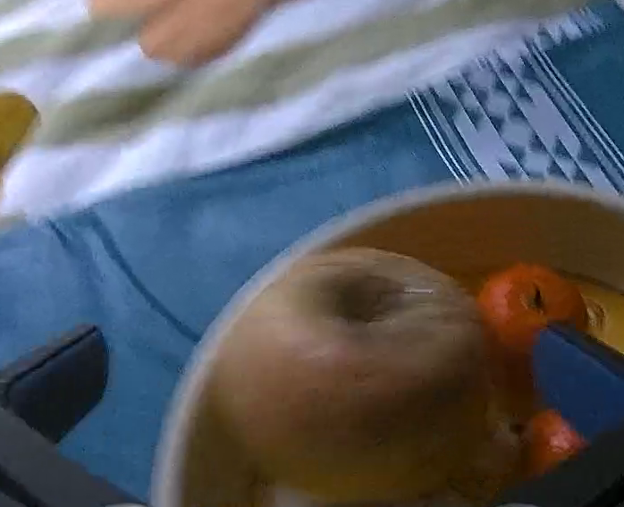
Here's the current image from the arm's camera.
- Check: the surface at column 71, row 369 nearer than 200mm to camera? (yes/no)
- Yes.
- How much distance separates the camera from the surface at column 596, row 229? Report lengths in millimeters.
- About 220mm.
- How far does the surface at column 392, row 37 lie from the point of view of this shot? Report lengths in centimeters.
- The depth is 63.1cm.
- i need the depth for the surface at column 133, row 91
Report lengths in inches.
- It's about 25.1in away.
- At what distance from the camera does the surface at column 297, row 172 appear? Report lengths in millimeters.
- 290mm or so.
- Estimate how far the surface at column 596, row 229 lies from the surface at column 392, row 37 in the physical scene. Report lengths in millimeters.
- Looks like 460mm.
